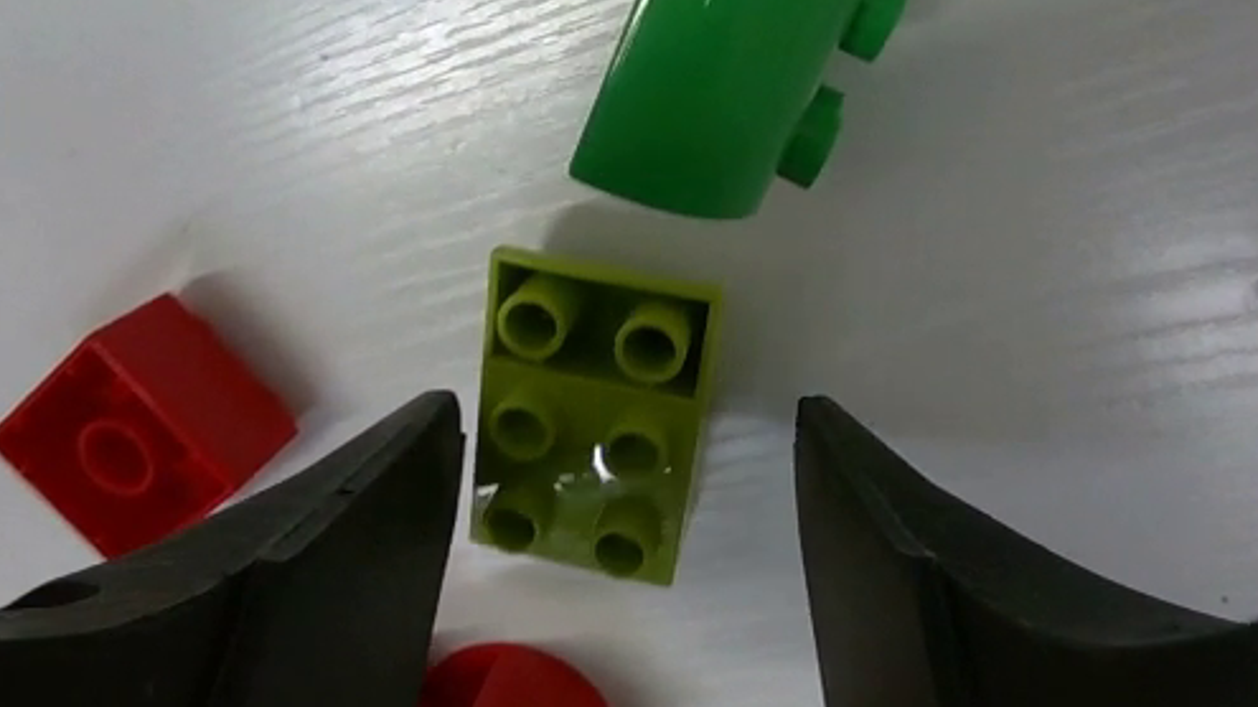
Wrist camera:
**would the green brick at pixel (598, 352) be more than 2 cm across
Write 1 for yes and 0 for no.**
1

**Range to the green brick at pixel (598, 352)? (Unit: centimetres)**
About 13.8 cm

